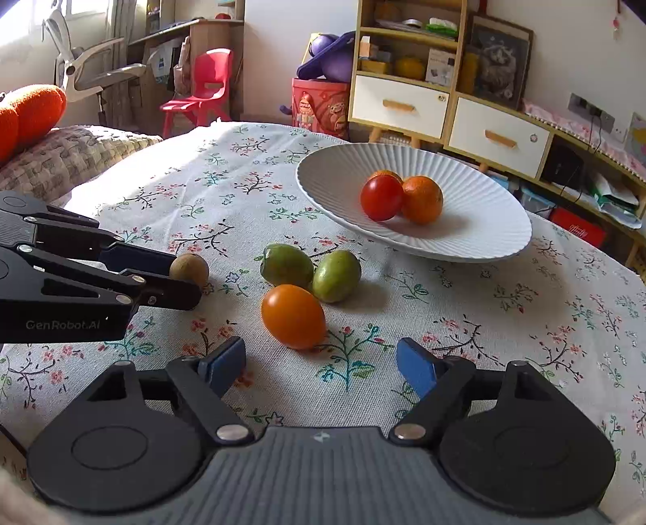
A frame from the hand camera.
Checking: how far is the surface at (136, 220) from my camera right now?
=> 23.7 cm
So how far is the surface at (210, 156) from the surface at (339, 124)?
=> 97.5 cm
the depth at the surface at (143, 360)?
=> 14.0 cm
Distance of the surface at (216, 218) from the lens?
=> 24.2 cm
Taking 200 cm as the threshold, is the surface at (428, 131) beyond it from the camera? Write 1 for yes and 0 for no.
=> 0
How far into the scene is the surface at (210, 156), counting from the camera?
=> 35.1 cm
